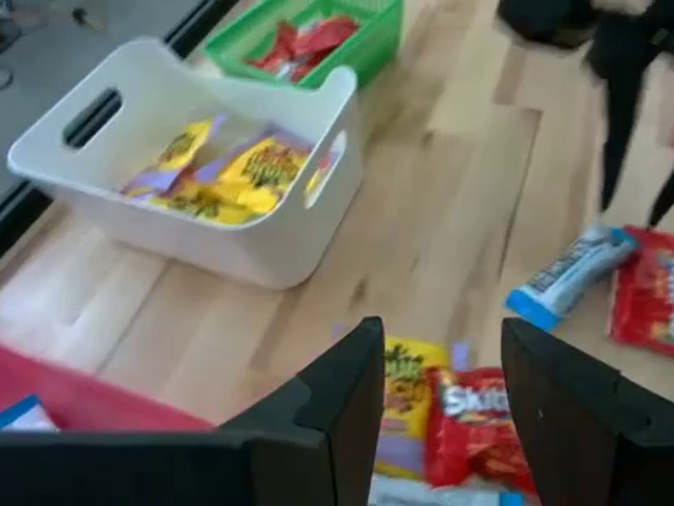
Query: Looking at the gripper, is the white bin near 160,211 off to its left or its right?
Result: Left, I think.
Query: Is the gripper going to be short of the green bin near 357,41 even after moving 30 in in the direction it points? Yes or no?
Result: no
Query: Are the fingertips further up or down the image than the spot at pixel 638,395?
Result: The fingertips are further up in the image.
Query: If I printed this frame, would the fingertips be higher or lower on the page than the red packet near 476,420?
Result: The fingertips are higher in the frame.
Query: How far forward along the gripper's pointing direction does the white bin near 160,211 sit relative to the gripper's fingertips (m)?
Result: It's 0.138 m.
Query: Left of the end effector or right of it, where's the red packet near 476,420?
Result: Should be right.
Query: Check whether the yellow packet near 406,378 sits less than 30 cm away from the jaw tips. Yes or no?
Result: yes
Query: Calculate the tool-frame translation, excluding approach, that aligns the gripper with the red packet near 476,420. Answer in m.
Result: To line the gripper up with the red packet near 476,420 in its own frame, it should move 0.026 m right and 0.098 m down.
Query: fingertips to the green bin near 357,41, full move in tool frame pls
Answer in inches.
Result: Measured from the fingertips in the gripper's frame, the green bin near 357,41 lies 1.9 in left, 3.7 in up and 12.0 in forward.
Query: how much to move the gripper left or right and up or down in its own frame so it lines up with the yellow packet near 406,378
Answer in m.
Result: It's 0.009 m left and 0.090 m down in the gripper's frame.
